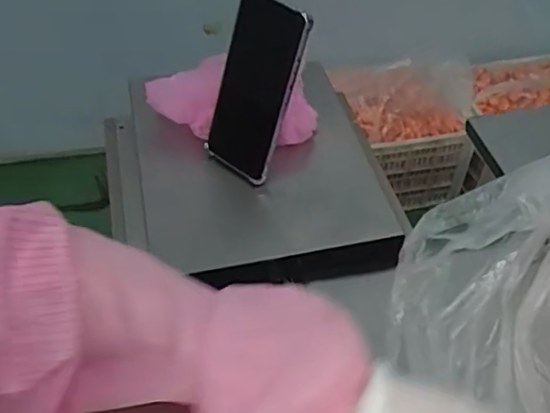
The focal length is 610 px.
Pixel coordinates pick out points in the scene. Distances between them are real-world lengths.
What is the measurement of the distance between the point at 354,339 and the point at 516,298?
231 millimetres

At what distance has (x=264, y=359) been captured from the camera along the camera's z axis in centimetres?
33.2

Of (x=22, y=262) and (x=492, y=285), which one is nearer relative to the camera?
(x=22, y=262)

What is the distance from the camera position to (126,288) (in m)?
0.367

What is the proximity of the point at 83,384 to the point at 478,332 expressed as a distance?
0.310 m

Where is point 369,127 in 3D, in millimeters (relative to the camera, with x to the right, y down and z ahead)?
(242, -200, 1541)

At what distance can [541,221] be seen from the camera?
48.5cm

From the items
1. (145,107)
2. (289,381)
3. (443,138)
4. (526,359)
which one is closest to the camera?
(289,381)

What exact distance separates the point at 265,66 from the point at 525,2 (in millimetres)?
1428

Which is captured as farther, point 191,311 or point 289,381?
point 191,311

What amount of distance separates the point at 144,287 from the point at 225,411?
0.096 metres

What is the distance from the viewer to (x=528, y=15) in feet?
5.754

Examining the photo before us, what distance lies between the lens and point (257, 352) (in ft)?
1.103

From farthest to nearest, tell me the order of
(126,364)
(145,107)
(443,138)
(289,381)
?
(443,138) → (145,107) → (126,364) → (289,381)

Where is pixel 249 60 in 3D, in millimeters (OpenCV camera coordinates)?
(-22, -132, 563)

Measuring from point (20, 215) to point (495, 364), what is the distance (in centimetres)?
36.3

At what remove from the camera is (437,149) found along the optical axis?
154.9 centimetres

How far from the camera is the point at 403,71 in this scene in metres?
1.544

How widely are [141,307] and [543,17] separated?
1813mm

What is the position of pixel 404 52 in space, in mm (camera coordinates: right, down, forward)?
(312, -368, 1441)

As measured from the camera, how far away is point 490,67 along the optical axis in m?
1.759

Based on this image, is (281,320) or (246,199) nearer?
(281,320)

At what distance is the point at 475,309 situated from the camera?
0.499 metres
